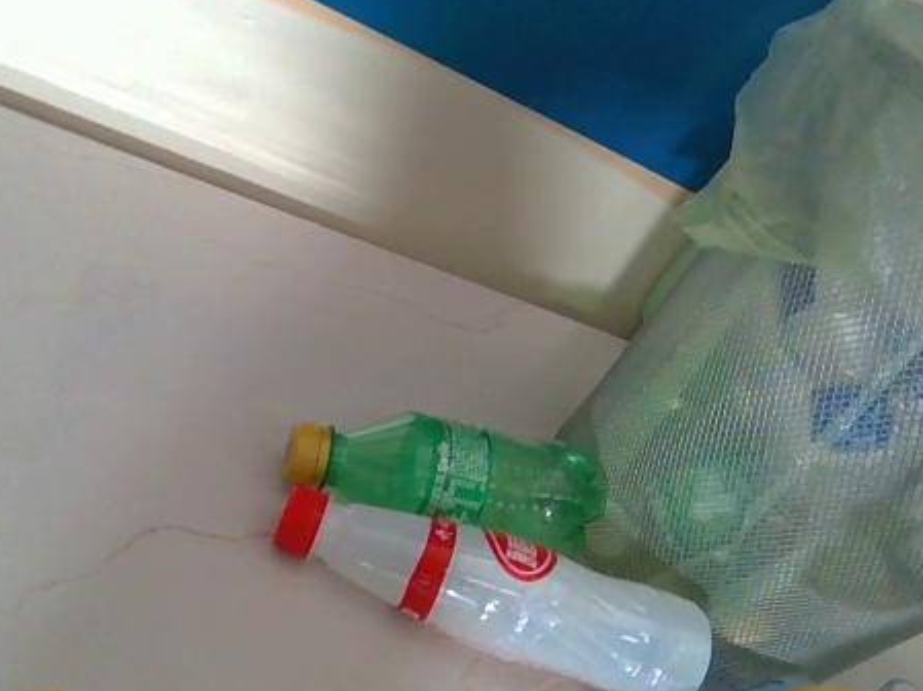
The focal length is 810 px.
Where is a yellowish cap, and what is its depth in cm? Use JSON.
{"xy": [311, 439], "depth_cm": 38.1}
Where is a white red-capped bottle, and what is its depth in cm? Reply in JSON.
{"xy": [502, 593], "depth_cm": 35.0}
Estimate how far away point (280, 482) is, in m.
0.394
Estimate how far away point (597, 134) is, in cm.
59.3
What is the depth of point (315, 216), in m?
0.611
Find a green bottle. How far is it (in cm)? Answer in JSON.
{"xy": [416, 463], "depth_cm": 37.8}
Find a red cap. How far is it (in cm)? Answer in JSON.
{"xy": [305, 511], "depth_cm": 35.1}
